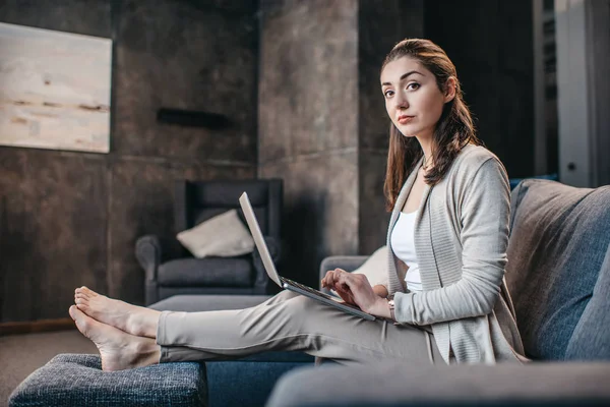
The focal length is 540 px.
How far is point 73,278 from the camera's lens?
4438 millimetres

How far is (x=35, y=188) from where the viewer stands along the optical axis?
430 cm

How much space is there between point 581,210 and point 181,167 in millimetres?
4008

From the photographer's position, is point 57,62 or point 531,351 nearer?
point 531,351

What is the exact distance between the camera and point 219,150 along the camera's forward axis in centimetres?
515

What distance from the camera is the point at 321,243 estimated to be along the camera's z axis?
182 inches

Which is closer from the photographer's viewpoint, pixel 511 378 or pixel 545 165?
pixel 511 378

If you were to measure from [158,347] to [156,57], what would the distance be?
4057 millimetres

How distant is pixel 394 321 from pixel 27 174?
3835 millimetres

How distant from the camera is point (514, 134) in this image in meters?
5.50

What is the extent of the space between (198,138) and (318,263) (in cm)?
163

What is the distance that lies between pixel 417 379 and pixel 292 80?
4.73 m

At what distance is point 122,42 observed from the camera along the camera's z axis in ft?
15.5

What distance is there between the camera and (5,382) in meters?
2.52

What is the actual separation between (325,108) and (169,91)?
1.49 meters

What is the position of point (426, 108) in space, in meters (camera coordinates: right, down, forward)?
(0.33, -0.26, 1.45)

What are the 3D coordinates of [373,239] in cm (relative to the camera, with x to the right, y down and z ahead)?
(55, 29, 430)

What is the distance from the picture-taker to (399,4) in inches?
178

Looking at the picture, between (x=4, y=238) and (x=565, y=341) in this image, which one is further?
(x=4, y=238)

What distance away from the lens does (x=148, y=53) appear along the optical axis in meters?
4.86

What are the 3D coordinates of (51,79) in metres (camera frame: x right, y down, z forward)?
(-2.07, -1.01, 4.37)

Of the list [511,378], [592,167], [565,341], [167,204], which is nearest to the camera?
[511,378]

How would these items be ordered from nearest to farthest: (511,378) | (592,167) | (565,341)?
(511,378) < (565,341) < (592,167)
